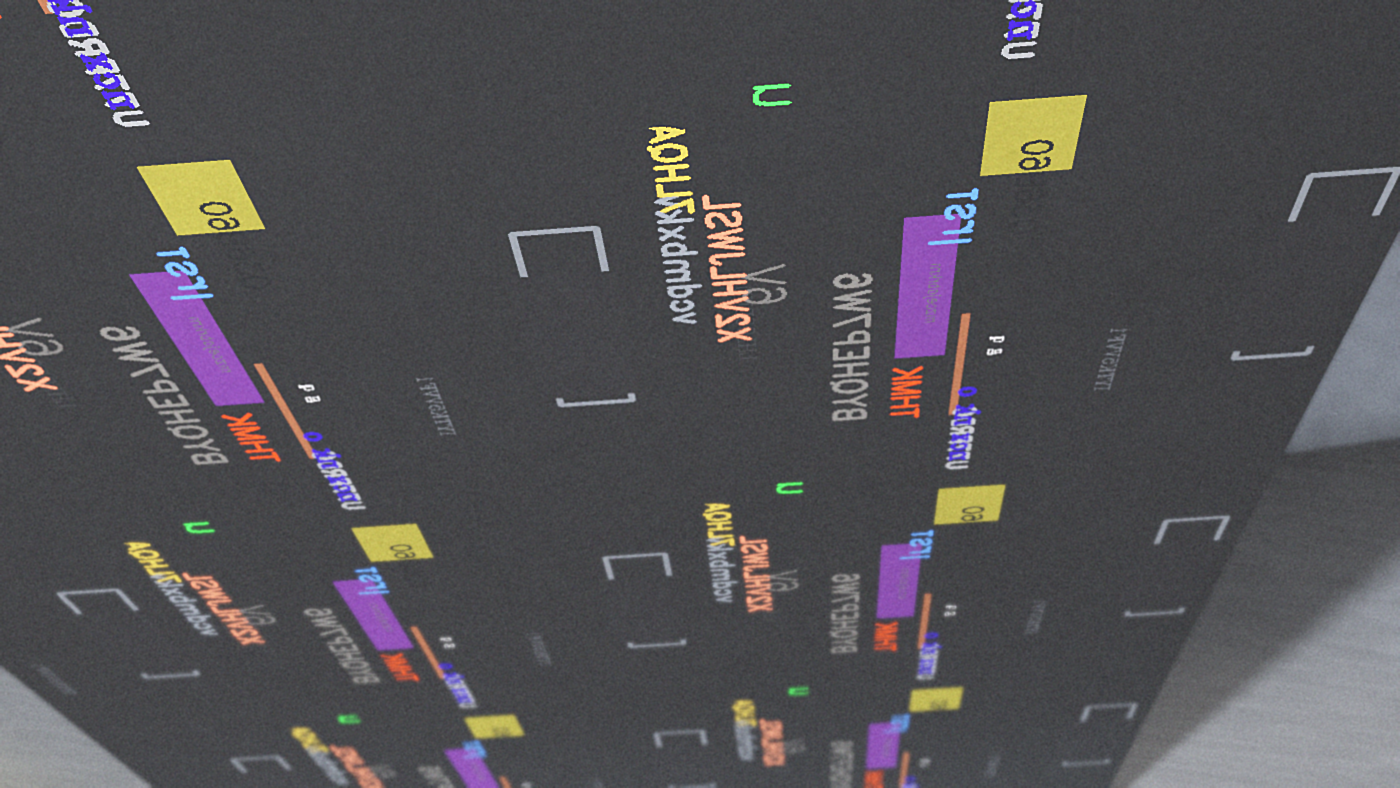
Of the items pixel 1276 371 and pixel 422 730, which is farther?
pixel 422 730

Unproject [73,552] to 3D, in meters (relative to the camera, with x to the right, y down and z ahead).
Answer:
(-0.083, 0.021, 0.215)

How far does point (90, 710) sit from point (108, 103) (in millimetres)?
158

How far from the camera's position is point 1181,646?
0.262m

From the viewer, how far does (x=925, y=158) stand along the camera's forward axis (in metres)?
0.150

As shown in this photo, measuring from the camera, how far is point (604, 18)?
0.132 metres

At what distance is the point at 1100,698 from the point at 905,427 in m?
0.110

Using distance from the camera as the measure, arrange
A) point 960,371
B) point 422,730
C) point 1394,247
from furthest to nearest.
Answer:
1. point 1394,247
2. point 422,730
3. point 960,371

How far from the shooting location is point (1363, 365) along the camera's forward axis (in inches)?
13.90

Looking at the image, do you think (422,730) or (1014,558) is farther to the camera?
(422,730)

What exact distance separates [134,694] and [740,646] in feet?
0.321

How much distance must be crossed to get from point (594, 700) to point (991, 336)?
0.122 meters

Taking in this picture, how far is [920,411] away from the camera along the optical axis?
19.1 cm

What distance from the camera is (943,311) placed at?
173mm

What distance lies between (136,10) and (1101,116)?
0.082m

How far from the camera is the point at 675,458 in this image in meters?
0.199

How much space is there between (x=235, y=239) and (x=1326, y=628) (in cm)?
28.6

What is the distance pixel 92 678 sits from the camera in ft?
0.836

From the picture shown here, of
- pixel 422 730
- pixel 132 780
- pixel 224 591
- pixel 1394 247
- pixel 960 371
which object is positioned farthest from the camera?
pixel 132 780

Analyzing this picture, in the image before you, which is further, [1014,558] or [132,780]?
[132,780]

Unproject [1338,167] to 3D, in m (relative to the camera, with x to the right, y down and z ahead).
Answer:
(0.060, -0.021, 0.154)

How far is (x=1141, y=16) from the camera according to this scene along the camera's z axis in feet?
0.442

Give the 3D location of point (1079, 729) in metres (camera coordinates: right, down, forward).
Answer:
(0.069, 0.061, 0.297)
